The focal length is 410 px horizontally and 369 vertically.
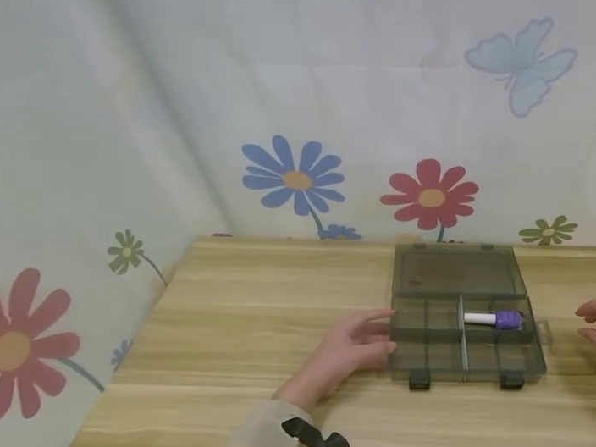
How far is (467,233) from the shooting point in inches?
26.23

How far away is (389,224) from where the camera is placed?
685 millimetres

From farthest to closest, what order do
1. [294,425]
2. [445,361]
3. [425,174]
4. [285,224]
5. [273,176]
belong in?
[285,224] > [273,176] > [425,174] > [445,361] > [294,425]

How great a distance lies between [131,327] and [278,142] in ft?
1.19

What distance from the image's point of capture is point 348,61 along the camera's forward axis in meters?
0.50

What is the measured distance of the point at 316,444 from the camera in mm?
419

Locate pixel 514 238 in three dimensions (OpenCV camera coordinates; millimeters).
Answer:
(363, 25, 647)

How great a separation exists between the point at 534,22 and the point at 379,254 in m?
0.43

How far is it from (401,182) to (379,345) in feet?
0.89

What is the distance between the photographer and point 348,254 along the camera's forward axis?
2.378 ft

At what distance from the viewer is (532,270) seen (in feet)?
1.90

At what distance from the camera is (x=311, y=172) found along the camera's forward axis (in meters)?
0.64

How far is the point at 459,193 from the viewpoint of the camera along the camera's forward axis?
60.2 centimetres

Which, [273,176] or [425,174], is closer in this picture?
[425,174]

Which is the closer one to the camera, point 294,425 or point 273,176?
point 294,425

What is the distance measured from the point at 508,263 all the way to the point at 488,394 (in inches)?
9.59

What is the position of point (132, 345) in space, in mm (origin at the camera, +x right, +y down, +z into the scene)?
(-227, 191, 651)

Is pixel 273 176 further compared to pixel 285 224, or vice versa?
pixel 285 224

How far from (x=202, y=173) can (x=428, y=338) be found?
0.44 m

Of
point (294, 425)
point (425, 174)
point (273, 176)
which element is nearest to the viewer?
point (294, 425)

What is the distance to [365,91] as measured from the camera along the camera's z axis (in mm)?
523

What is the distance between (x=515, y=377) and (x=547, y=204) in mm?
304

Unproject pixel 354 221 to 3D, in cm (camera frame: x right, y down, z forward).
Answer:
(9.3, -0.5, 70.3)
